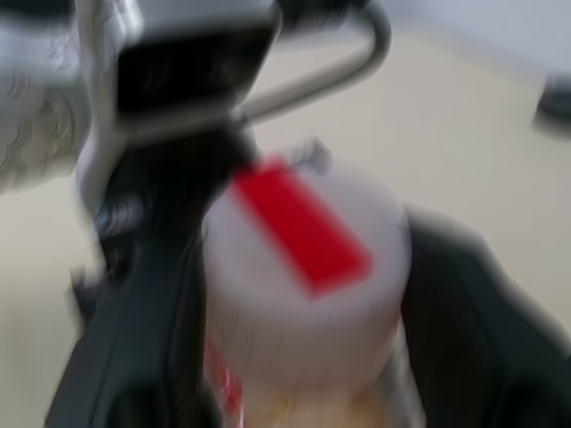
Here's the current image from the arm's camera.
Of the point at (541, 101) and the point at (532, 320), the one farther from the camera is the point at (541, 101).
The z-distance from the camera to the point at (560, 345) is sixty-eight millimetres.
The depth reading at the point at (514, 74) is seven hundred twenty-nine millimetres.
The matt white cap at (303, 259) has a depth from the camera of eighty-seven millimetres.
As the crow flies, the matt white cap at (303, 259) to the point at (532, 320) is thirty-five millimetres.
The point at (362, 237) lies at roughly ninety millimetres from the camera.
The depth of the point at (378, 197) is ninety-eight millimetres.
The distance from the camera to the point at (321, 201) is ninety-seven millimetres.
